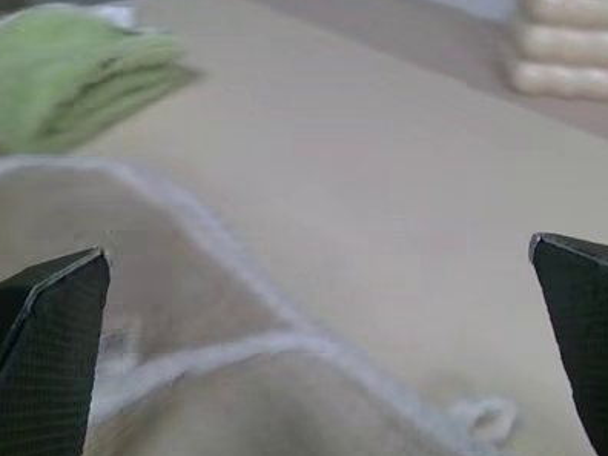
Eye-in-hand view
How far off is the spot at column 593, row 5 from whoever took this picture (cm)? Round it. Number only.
47
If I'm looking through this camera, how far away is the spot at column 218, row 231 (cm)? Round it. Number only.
28
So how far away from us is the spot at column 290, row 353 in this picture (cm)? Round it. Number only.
21
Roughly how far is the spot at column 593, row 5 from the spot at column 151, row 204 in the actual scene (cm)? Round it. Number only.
37
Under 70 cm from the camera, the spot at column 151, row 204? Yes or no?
yes
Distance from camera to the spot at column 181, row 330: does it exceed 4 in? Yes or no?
yes
